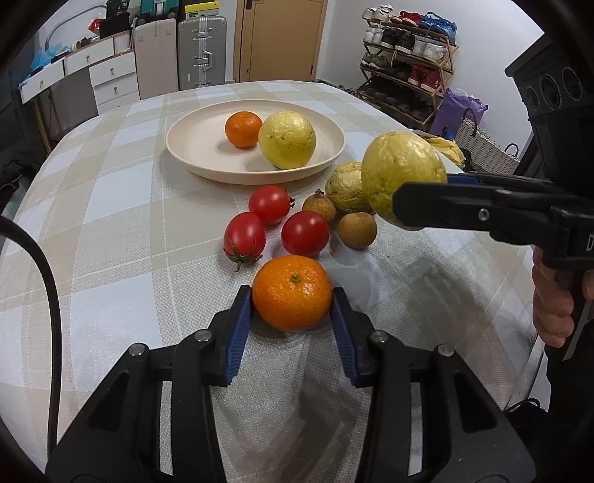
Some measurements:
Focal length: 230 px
> depth of the surface at (x=416, y=100)
[A] 72.9 centimetres
[B] 141.3 centimetres
[B] 141.3 centimetres
> Is the gap between the camera and the surface at (x=140, y=72) smaller than 90 centimetres?
[A] No
[B] Yes
[A] No
> Tell me how far it is between the surface at (x=249, y=113) and the surface at (x=413, y=125).
[A] 172.5 centimetres
[B] 247.2 centimetres
[C] 120.3 centimetres
[D] 354.2 centimetres
[A] 172.5 centimetres
